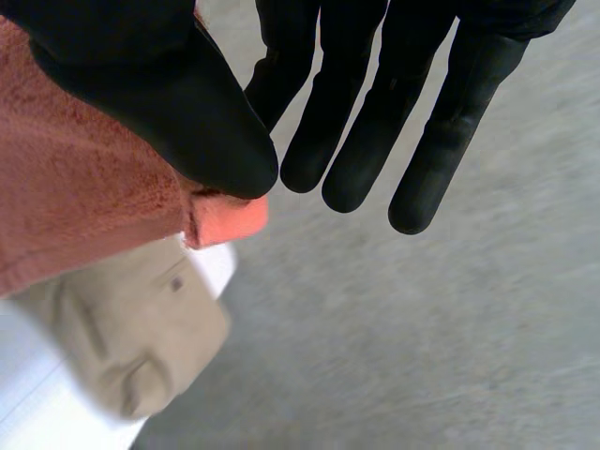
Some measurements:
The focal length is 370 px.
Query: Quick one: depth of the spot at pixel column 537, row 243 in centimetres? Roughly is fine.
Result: Looks like 73 cm.
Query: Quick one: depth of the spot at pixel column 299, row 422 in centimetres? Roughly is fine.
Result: Looks like 101 cm.
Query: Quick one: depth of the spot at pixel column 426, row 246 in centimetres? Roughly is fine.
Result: Looks like 76 cm.
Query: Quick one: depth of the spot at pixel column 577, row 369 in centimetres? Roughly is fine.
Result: Looks like 82 cm.
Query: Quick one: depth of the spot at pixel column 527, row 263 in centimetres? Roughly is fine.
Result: Looks like 75 cm.
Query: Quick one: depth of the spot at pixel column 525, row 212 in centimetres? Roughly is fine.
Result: Looks like 71 cm.
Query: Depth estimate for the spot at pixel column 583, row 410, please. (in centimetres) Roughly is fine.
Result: Depth: 86 cm.
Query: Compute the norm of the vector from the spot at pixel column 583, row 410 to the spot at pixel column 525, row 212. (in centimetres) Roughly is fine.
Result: I get 54 cm.
